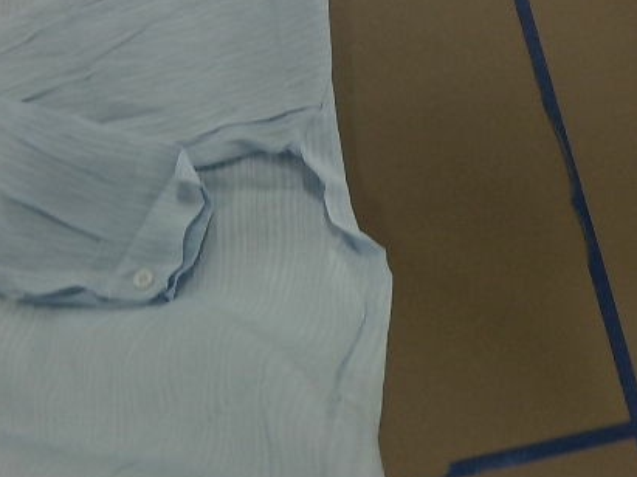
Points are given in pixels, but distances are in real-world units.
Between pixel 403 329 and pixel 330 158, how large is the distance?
0.118m

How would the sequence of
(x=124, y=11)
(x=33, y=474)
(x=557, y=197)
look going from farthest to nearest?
(x=124, y=11)
(x=557, y=197)
(x=33, y=474)

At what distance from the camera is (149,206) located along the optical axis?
467 millimetres

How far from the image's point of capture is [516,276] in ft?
1.480

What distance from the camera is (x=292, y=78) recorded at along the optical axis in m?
0.473

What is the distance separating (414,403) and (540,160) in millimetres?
174

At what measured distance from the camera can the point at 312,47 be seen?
0.472 m

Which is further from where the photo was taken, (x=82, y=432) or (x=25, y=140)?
(x=25, y=140)

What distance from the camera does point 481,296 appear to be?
45.1 centimetres

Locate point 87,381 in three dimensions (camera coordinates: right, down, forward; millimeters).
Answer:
(-141, 87, 448)

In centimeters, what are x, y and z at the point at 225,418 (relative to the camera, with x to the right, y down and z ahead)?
(-5.0, 9.8, 40.0)

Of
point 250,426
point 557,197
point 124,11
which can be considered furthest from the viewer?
point 124,11

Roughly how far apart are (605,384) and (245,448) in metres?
0.221

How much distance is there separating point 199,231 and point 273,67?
4.74 inches

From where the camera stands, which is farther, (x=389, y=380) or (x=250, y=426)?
(x=389, y=380)

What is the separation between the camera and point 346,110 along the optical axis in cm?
47.2

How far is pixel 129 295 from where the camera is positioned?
1.501 ft

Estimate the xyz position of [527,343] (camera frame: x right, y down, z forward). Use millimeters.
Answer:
(129, 64, 445)

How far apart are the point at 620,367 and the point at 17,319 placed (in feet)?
1.228

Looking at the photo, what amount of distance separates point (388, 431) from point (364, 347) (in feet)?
0.224

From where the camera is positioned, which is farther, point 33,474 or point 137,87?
point 137,87

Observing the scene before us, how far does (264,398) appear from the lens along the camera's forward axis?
38.6cm

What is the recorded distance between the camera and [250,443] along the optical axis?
0.377 metres
